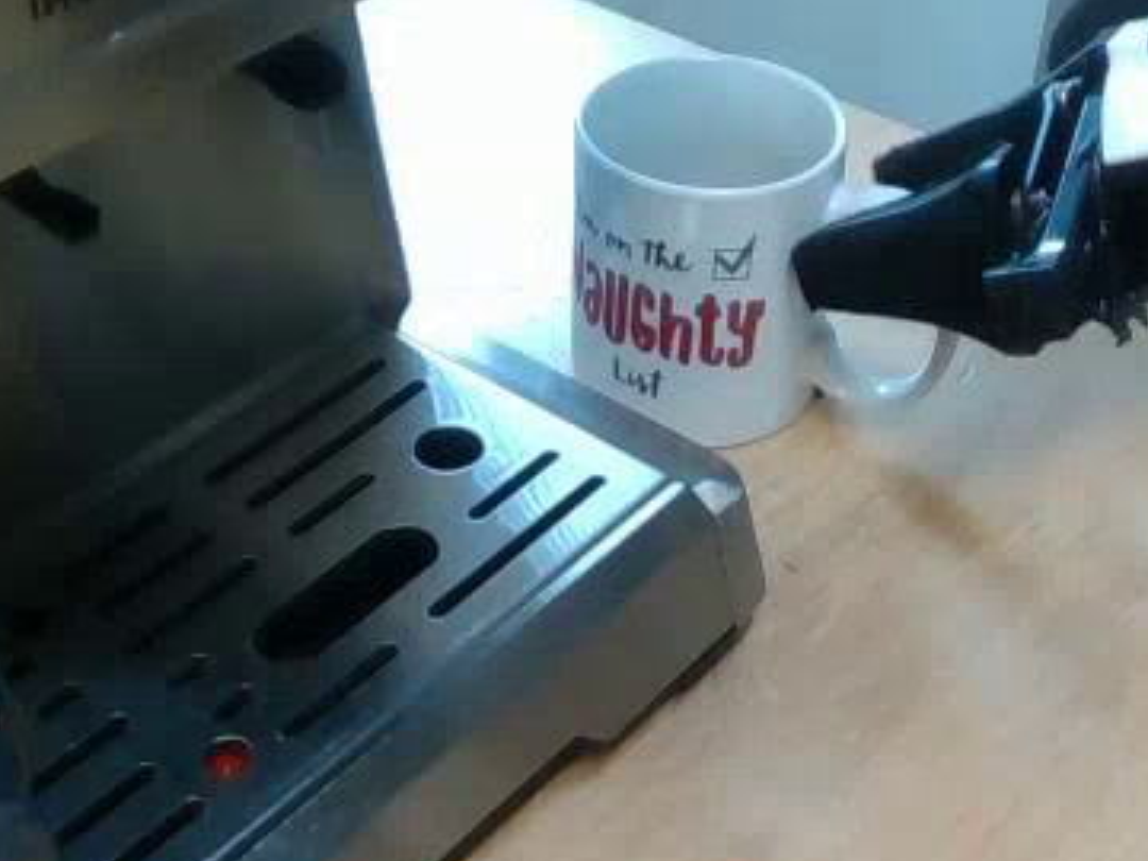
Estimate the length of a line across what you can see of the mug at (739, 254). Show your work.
Actual span: about 11.7 cm
Edges: (693, 60), (781, 429)
Apparent span = sqrt((781 - 693)^2 + (429 - 60)^2) = 379 px
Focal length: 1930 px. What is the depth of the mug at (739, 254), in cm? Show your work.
Depth = focal length * actual span / apparent span = 1930 * 11.7 / 379 = 59.6 cm
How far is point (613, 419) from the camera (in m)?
0.53
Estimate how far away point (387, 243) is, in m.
0.54
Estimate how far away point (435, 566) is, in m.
0.47
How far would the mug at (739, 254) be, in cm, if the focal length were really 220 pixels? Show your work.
Depth = focal length * actual span / apparent span = 220 * 11.7 / 379 = 6.8 cm
